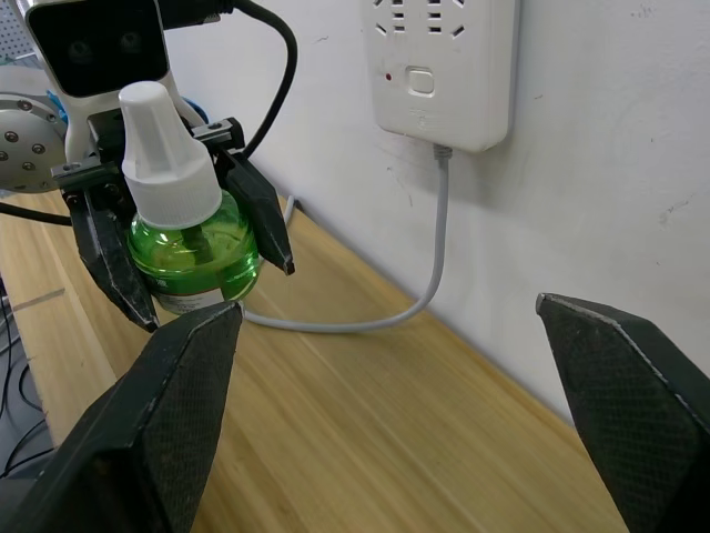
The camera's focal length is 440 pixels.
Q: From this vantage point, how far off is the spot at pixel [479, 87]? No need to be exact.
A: 218 mm
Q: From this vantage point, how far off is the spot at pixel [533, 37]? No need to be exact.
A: 216 mm
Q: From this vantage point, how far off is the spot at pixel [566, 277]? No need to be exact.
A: 271 mm
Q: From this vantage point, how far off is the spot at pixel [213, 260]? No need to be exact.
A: 148 mm
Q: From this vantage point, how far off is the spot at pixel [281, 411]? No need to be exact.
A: 324 mm
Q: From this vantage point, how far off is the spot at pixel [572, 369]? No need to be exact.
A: 89 mm
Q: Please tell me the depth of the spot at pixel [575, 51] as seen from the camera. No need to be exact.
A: 203 mm
